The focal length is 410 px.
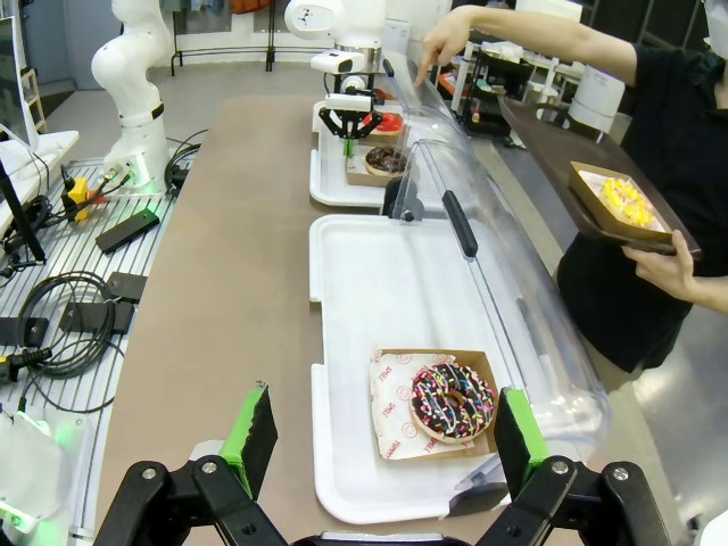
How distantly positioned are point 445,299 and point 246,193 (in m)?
0.400

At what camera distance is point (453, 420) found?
1.323ft

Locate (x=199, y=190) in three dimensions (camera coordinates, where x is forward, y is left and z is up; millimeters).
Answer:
(705, 304, 168)

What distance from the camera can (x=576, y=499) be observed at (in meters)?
0.085

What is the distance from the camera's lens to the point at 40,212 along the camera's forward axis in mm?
783

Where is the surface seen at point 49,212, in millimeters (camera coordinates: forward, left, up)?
(787, 768, 169)

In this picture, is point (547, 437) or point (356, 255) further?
point (356, 255)

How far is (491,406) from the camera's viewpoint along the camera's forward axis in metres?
0.420

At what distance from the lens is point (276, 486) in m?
0.377

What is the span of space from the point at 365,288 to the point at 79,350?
51.0 cm

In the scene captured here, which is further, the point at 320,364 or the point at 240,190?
the point at 240,190

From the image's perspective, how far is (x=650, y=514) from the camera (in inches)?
2.64

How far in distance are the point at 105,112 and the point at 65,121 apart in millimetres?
406

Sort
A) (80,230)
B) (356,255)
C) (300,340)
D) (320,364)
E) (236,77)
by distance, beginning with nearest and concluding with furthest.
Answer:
(320,364) → (300,340) → (356,255) → (80,230) → (236,77)

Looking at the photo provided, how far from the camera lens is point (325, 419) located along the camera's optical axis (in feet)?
1.352

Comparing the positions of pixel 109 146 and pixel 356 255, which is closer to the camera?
pixel 356 255

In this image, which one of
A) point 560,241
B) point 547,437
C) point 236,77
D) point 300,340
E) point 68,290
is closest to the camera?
point 547,437

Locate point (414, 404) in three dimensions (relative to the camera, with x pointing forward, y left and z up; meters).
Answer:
(0.423, -0.053, -0.131)

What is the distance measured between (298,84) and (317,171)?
3.187 meters

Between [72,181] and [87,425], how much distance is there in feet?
1.997

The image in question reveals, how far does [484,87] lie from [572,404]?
313.1cm

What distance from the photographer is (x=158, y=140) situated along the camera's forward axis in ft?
2.940

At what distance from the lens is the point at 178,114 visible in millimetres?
2876
